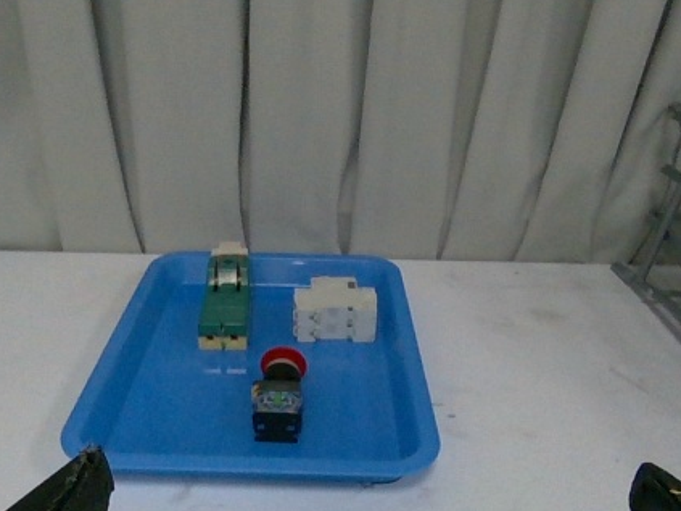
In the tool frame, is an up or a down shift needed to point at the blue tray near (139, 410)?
Move down.

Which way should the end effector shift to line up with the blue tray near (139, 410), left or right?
Easy: left.

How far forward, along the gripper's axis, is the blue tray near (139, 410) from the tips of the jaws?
33.2 cm in the pointing direction.

